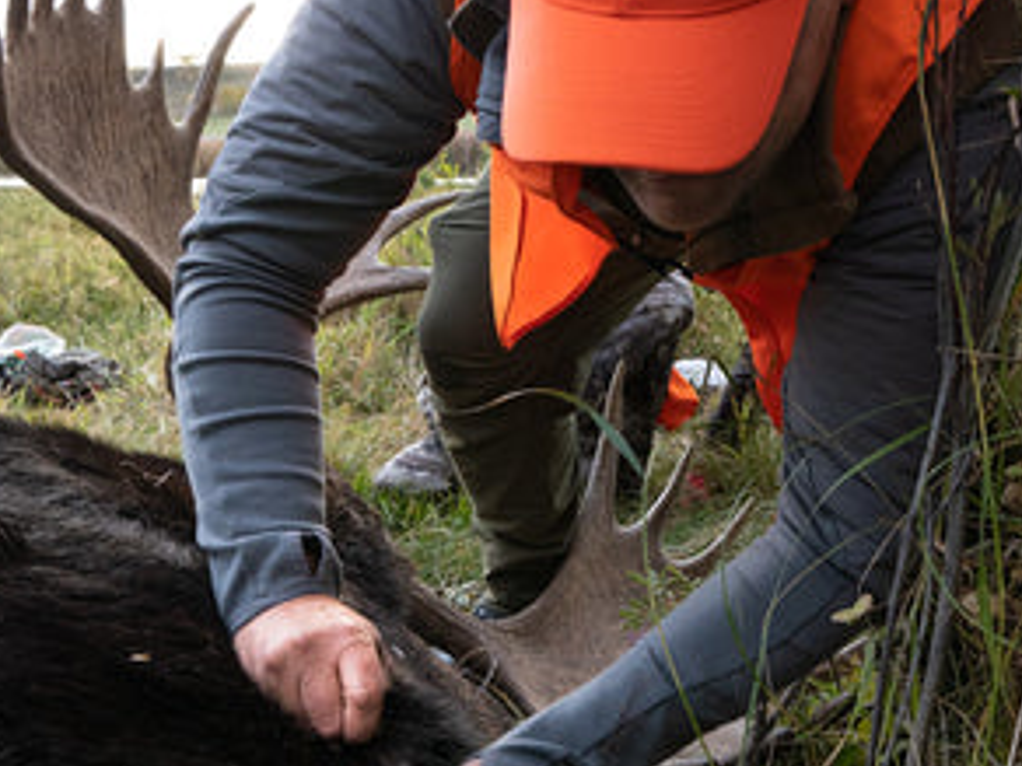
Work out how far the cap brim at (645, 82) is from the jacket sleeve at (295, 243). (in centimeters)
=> ~35.6 centimeters.
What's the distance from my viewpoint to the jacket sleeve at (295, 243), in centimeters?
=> ~166.3 centimeters.
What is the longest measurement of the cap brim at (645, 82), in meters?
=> ~0.168 meters.
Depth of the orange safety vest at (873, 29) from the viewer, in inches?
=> ~58.6 inches.
